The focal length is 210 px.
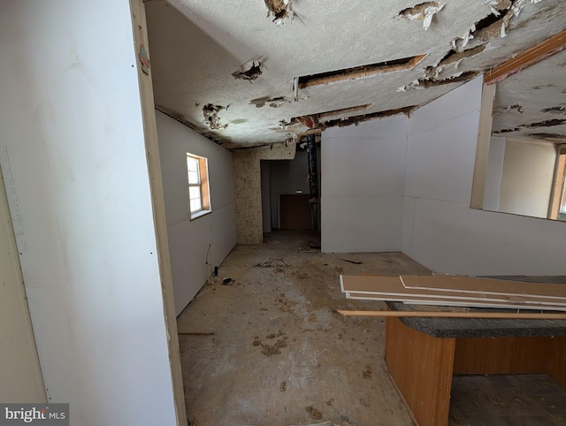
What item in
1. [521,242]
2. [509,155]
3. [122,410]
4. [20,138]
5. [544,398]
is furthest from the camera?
[509,155]

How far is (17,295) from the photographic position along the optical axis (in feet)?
3.09

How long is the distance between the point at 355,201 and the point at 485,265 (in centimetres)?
216

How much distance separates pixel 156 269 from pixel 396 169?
430cm

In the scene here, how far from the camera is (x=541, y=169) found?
15.5 ft

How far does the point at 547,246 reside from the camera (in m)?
1.77

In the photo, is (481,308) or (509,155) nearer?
(481,308)

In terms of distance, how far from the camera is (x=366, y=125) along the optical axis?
13.1 feet

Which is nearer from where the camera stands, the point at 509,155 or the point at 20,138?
the point at 20,138

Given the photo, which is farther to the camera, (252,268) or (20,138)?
(252,268)

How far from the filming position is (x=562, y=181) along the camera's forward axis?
188 inches

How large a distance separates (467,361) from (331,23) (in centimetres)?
241

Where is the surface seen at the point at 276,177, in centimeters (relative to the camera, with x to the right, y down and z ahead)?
(-20, -110, 642)

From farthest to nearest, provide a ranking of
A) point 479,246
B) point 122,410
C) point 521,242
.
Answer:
point 479,246
point 521,242
point 122,410

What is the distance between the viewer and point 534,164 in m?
4.68

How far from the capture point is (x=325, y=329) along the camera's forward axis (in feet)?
6.79

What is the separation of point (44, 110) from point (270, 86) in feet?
4.72

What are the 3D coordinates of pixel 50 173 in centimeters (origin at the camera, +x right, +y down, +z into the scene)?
(-98, -17, 88)

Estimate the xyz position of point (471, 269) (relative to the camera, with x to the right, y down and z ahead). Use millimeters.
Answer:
(2306, 686, 2557)

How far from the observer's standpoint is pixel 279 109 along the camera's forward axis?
2.37 m

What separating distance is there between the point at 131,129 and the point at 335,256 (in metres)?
3.86

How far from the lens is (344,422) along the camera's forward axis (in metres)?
1.24

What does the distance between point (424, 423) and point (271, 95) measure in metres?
2.56
